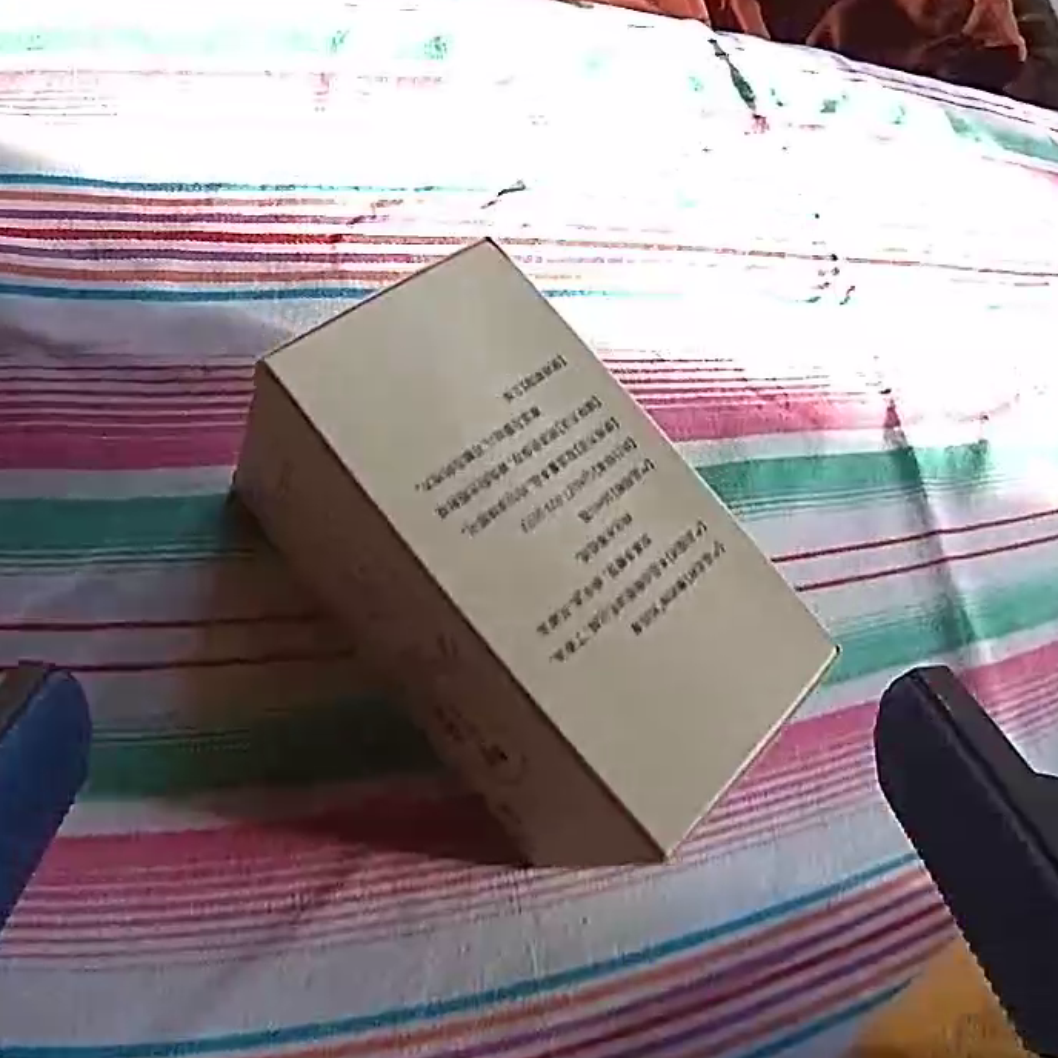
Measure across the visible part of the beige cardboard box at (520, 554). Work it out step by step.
Actual size: about 9.5 cm
Edge pixels: (329, 320), (720, 799)
Size in pixels = sqrt((720 - 329)^2 + (799 - 320)^2) = 618 px
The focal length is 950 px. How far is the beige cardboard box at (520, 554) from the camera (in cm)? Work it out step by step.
Distance from the camera = focal length * actual size / size in pixels = 950 * 9.5 / 618 = 14.6 cm
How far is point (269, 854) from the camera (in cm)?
15.0
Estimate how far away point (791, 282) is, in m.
0.257
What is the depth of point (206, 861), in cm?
14.6
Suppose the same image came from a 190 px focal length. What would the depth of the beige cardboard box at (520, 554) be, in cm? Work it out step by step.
Distance from the camera = focal length * actual size / size in pixels = 190 * 9.5 / 618 = 2.9 cm
